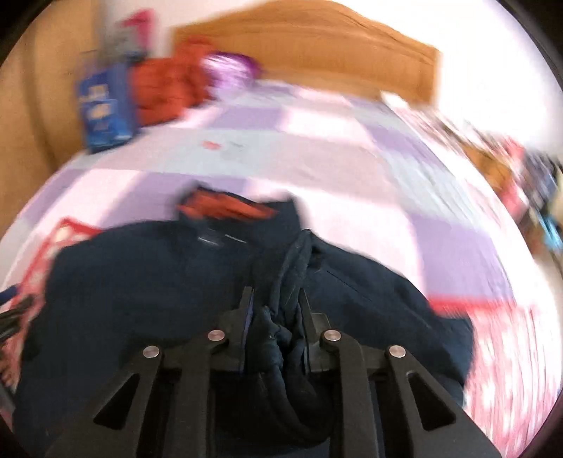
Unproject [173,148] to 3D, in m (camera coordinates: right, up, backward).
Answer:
(-0.304, 0.266, -0.558)

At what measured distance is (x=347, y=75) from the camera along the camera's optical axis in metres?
1.062

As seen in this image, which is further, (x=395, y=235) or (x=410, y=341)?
(x=395, y=235)

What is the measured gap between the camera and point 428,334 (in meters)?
0.155

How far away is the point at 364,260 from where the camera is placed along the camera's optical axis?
0.871 feet

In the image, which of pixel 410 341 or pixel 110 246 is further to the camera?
pixel 110 246

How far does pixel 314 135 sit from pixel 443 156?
57.4 cm

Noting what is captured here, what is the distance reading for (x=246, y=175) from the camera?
448 mm

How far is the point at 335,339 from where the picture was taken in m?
0.070

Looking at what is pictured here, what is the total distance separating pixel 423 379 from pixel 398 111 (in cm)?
146.9

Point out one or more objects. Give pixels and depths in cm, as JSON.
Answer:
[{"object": "bed", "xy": [317, 159], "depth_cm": 50.4}]

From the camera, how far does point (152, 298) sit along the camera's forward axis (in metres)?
0.211

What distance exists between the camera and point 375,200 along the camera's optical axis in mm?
400

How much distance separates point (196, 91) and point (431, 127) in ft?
4.213

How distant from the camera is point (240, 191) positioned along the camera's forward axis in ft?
1.354

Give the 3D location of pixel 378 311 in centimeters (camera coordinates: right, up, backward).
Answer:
(11.1, -7.8, -20.5)

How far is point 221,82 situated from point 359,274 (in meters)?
1.063

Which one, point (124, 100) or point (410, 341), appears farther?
point (124, 100)
